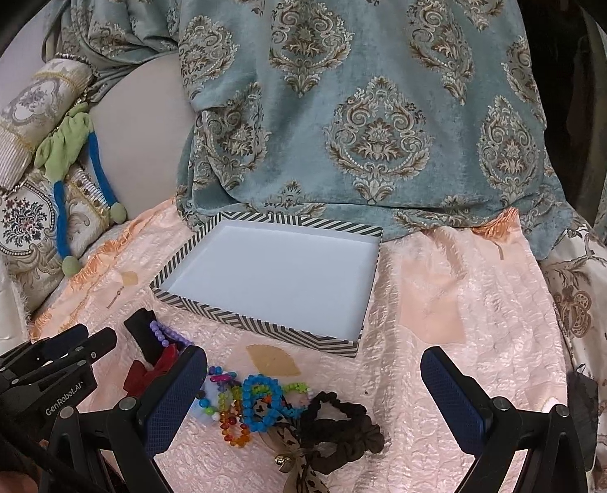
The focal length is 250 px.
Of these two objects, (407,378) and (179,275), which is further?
(179,275)

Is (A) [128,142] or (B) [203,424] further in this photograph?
(A) [128,142]

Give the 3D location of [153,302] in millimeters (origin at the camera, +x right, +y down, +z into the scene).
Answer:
(-255, 87, 368)

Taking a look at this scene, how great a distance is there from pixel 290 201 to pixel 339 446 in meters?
0.453

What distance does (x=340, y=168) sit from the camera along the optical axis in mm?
491

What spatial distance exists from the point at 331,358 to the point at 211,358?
0.495ft

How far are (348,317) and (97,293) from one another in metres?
0.503

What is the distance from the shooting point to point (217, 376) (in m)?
0.226

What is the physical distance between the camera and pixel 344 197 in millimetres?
500

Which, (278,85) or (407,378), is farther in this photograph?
(278,85)

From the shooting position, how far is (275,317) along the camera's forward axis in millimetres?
328

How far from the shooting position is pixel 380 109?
17.47 inches

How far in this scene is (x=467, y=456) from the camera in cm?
14.3

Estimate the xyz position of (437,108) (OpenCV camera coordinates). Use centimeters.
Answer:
(24.6, -27.0, 38.3)

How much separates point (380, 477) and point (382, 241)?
0.373 meters

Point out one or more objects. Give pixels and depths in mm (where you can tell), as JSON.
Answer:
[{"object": "leopard bow", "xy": [308, 470], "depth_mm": 151}, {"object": "purple bead bracelet", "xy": [166, 335]}, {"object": "dark scrunchie", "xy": [341, 425], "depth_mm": 184}, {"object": "red velvet bow", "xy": [143, 374], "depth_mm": 233}, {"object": "teal patterned throw", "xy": [349, 108], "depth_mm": 456}]

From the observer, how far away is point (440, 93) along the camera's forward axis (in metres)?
0.362

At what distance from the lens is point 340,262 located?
0.405 meters
